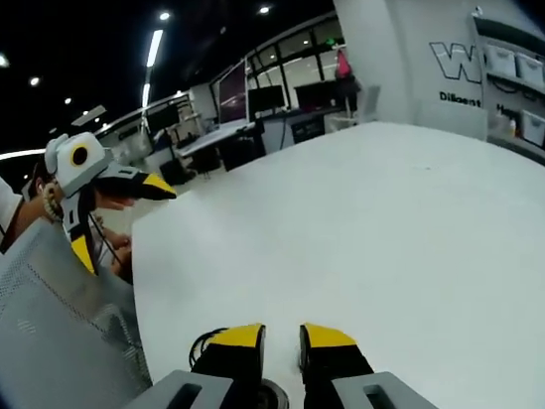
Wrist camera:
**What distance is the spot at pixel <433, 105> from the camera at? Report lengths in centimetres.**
78.0 cm.

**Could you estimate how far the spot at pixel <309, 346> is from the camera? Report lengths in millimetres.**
76 mm.

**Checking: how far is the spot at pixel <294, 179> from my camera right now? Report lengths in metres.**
0.457 m.

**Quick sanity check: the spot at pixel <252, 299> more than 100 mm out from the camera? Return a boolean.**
True

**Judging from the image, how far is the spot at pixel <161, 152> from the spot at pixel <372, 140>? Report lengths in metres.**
3.611 m.

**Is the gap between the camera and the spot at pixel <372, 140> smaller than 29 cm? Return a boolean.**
False

